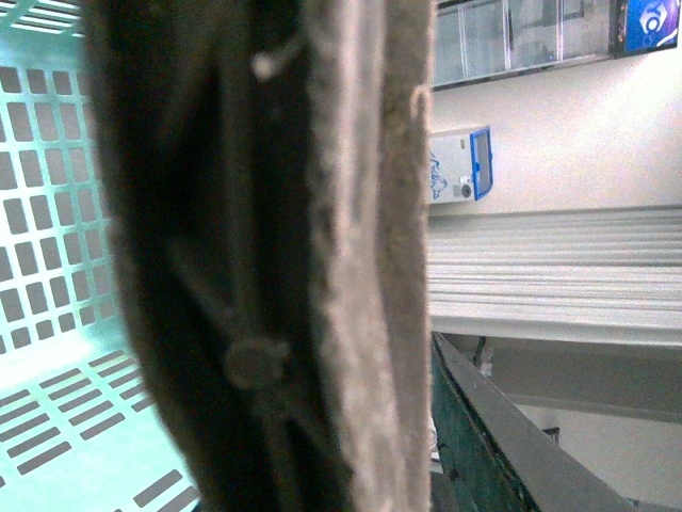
Assess if the spot at pixel (531,456) is at a larger distance from the camera than the basket at (64,357). Reply YES or NO.

NO

Let me know the depth of the spot at pixel (44,260). Measure in inches. A rough figure will do.

11

what depth is the spot at pixel (47,67) at
Measure in inches. A rough figure will do.

10

Is it the spot at pixel (97,355) or the spot at pixel (41,430) that's farther from the camera?

spot at pixel (97,355)

Let me know the depth of the spot at pixel (61,98). Measure in inches. A rough figure will do.

11

Guess how far the spot at pixel (34,139) is from the lens. Measure in inches. A rough figure will do.

10

